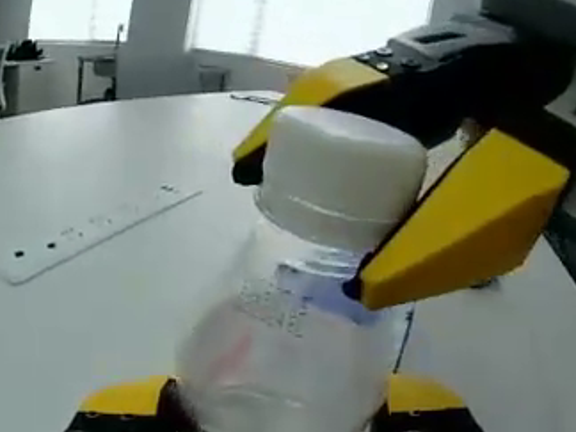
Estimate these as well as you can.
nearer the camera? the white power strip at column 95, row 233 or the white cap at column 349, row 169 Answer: The white cap
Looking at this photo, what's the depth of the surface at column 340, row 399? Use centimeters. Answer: Approximately 7.6 centimeters
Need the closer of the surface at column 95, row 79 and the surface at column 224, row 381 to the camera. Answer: The surface at column 224, row 381
